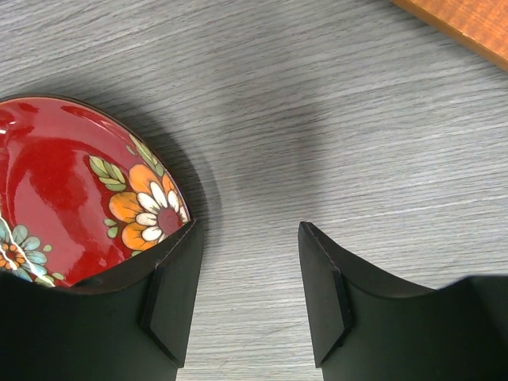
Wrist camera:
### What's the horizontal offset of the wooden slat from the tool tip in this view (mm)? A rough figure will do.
Should be 81 millimeters to the right.

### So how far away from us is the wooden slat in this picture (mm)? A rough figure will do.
It's about 109 millimeters away.

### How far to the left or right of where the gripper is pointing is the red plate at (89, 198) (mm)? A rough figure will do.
Close to 95 millimeters to the left.

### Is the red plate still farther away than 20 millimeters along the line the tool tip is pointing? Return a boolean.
True

